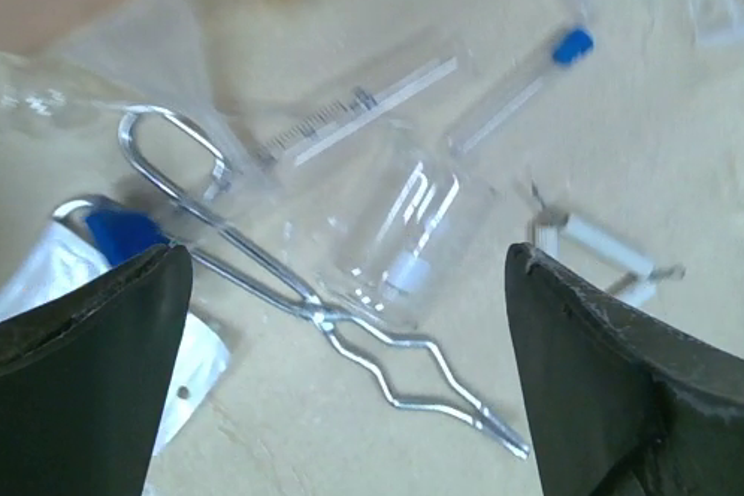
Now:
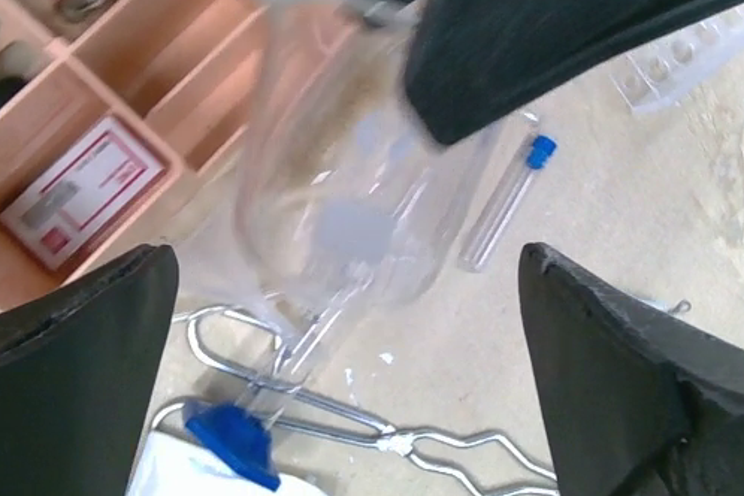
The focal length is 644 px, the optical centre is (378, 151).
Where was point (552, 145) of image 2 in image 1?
[588, 44]
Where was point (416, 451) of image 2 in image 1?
[336, 332]
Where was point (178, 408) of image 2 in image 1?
[87, 205]
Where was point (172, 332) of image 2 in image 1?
[105, 121]
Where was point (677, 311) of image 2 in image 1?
[669, 275]
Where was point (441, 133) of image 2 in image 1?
moved
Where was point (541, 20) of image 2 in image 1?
moved
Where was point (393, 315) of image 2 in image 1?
[356, 181]
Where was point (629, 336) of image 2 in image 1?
on the gripper
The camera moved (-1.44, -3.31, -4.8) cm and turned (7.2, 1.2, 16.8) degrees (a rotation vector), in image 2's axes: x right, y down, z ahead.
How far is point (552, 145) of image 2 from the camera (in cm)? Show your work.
In image 1: (588, 44)
Lens distortion: small
With the camera's turn undone = (588, 44) rotated by (-7.2, -1.2, -16.8) degrees = (542, 73)
Shift in y = 73 − 145 = -72 px
Pixels from centre = 73 − 151 = -78 px
Depth = (focal length × move down − pixels from centre × move ahead) ÷ shift = (644 × (-3.31) − (-78) × (-4.8)) ÷ (-72) = (-2131.64 − 374.4) ÷ (-72) = -2506.04 ÷ (-72) = 34.8 cm
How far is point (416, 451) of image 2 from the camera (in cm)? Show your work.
In image 1: (336, 332)
Lens distortion: small
With the camera's turn undone = (336, 332) rotated by (-7.2, -1.2, -16.8) degrees = (389, 429)
Shift in x = 389 − 416 = -27 px
Pixels from centre = 389 − 378 = 11 px
Depth = (focal length × move right − pixels from centre × move ahead) ÷ shift = (644 × (-1.44) − 11 × (-4.8)) ÷ (-27) = (-927.36 − (-52.8)) ÷ (-27) = -874.56 ÷ (-27) = 32.4 cm
